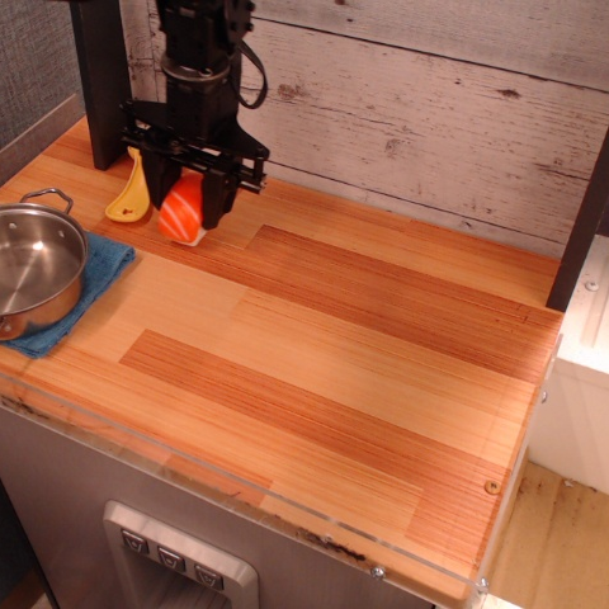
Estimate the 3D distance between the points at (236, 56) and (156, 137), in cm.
7.3
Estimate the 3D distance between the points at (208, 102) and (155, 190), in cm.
8.4
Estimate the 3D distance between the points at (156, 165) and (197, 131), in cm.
4.4
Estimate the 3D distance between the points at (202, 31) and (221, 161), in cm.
8.5
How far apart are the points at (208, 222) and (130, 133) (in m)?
0.076
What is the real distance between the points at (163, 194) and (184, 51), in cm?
11.5
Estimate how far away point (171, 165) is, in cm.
51.6
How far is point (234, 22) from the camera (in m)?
0.420
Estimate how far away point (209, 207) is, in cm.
49.7
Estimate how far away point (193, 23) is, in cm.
41.7
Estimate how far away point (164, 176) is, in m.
0.512
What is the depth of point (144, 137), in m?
0.490
